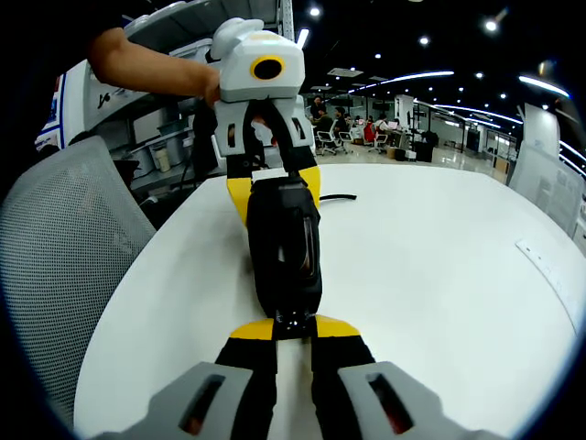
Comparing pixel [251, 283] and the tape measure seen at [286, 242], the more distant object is pixel [251, 283].
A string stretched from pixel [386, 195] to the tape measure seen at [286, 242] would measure 11 inches.
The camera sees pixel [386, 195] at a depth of 12 inches.
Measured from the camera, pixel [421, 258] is 7 inches away.
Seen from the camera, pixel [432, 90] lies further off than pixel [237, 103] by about 140 inches.
